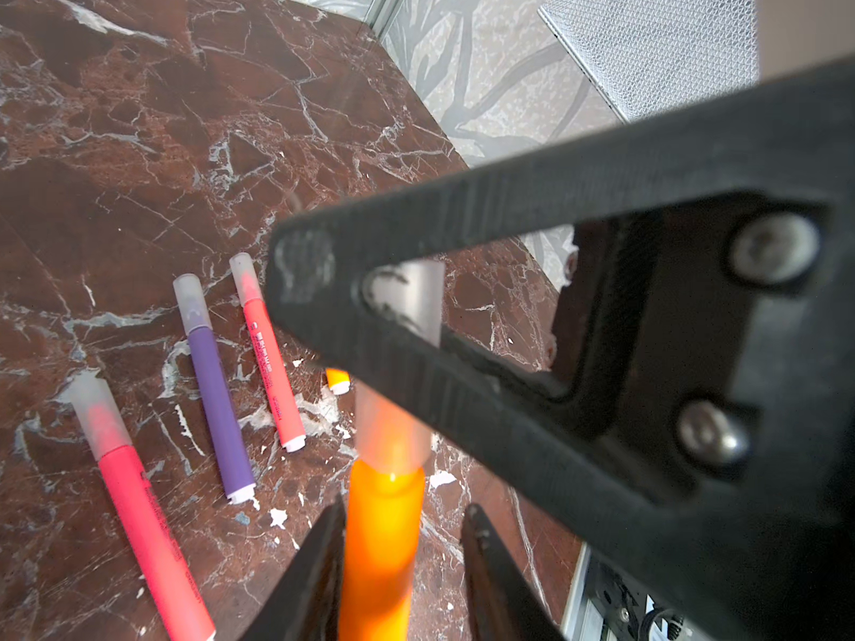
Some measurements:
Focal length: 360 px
Pushing the purple pen at (x=225, y=430) from its left side in the image, would it travel toward the edge or the middle of the photo?
the middle
Drawing a vertical line through the purple pen at (x=225, y=430), how many of the translucent pen cap at (x=86, y=392) and the purple pen at (x=225, y=430) lie strictly to its right in the picture: none or one?
none
